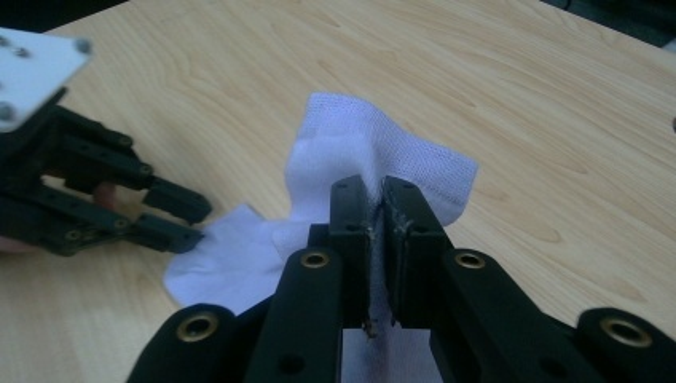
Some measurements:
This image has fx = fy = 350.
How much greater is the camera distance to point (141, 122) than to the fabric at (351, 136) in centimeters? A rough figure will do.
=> 21 centimeters.
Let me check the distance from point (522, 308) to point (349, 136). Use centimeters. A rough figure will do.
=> 6 centimeters.
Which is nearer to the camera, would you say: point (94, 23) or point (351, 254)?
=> Point (351, 254).
